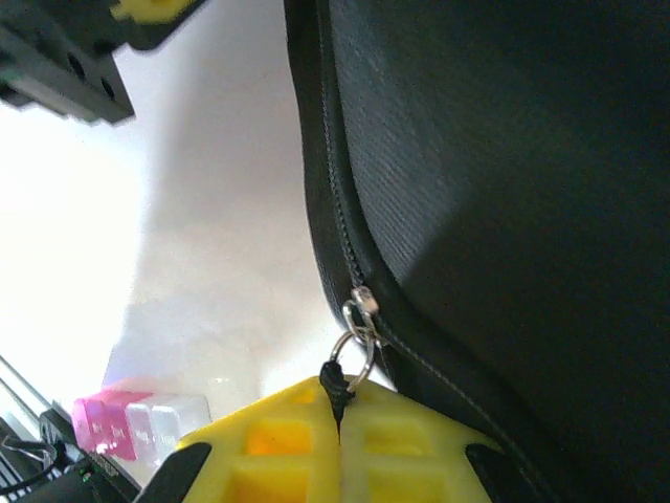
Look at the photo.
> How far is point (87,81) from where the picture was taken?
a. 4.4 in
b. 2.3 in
a
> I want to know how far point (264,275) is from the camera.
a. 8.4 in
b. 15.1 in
a
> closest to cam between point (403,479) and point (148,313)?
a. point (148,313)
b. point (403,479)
b
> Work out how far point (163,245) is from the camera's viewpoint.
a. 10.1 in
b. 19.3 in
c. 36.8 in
a
